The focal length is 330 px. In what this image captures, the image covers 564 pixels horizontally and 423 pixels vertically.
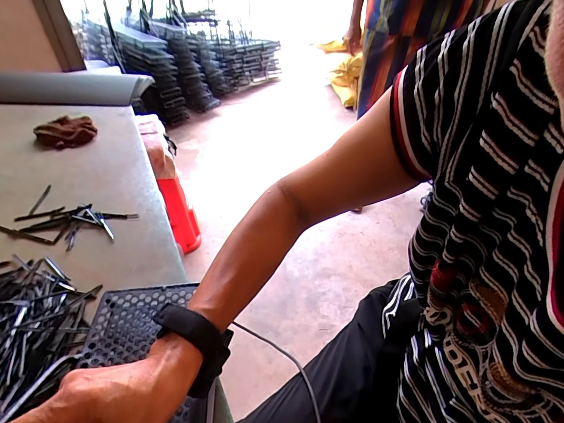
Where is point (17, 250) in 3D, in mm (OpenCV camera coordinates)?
(-479, 71, 593)

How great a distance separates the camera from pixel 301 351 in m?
1.022

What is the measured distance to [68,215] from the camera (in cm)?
64.7

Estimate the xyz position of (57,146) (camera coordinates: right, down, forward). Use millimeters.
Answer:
(-558, -161, 812)

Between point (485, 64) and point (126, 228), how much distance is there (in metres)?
0.622

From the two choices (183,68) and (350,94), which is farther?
(350,94)

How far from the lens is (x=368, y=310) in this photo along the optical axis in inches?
20.49

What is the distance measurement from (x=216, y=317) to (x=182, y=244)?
1011 mm

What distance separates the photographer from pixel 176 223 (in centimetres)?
119.7

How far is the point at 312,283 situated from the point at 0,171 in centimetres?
96.2

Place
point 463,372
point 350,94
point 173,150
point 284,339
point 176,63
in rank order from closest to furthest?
1. point 463,372
2. point 284,339
3. point 173,150
4. point 176,63
5. point 350,94

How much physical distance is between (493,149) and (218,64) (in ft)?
6.385

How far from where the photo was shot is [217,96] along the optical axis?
198.6cm

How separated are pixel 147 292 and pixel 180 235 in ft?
2.694

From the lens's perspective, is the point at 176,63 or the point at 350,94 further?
the point at 350,94

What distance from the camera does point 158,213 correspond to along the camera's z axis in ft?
2.210

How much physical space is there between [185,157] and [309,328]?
101.3 centimetres

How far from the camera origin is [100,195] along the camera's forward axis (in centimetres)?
71.1

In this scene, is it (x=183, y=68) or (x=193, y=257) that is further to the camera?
(x=183, y=68)

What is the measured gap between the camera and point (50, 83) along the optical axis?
1011mm

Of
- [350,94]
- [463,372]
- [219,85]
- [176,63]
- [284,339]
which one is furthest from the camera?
[350,94]

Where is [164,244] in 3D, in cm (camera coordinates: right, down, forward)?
(-22.1, 6.1, 61.3)

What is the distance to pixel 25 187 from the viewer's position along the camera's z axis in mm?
719
